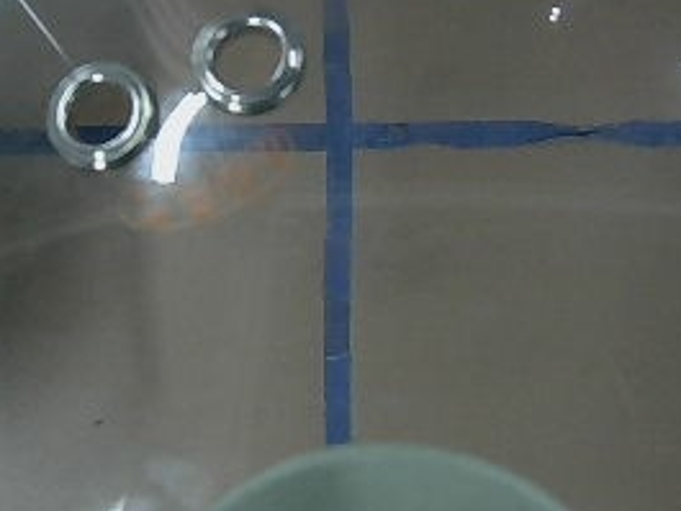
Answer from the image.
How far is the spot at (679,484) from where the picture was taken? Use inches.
18.3 in.
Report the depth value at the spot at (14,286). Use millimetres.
436 mm.
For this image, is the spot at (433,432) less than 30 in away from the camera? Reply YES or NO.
YES.
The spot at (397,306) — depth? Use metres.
0.451 m.
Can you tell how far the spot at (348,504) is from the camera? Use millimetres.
159 mm.
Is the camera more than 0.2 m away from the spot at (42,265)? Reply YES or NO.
YES.
